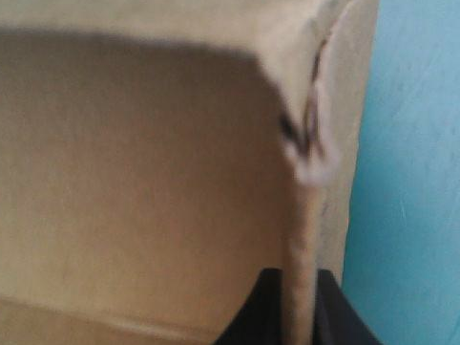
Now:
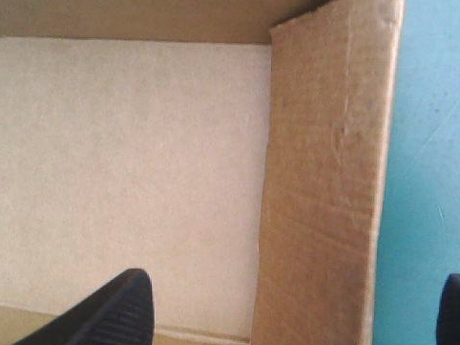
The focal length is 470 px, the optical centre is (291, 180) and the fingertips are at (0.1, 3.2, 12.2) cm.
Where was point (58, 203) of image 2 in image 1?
out of view
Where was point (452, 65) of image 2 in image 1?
[417, 33]
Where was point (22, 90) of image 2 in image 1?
out of view
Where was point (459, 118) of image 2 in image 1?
[424, 96]
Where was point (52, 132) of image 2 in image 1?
out of view
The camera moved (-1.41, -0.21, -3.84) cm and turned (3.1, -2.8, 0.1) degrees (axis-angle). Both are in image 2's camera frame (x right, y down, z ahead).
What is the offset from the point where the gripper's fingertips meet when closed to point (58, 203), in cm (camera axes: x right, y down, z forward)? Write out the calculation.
Match in image 1: out of view, so can't triangulate
Depth by eye ≈ 29.4 cm
Right of the camera ≈ -14.4 cm
Down from the camera ≈ 1.4 cm
From the fingertips = (right, down, depth) − fingertips = (-14.4, 1.4, 29.4) − (0.1, 3.2, 12.2) = (-14.5, -1.8, 17.2) cm
Between the fingers? no
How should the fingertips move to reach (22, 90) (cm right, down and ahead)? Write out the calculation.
Match in image 1: out of view, so can't triangulate
Depth by eye ≈ 29.3 cm
Right of the camera ≈ -16.5 cm
Down from the camera ≈ -5.5 cm
From the fingertips = (right, down, depth) − fingertips = (-16.5, -5.5, 29.3) − (0.1, 3.2, 12.2) = (-16.6, -8.7, 17.1) cm
Between the fingers? no
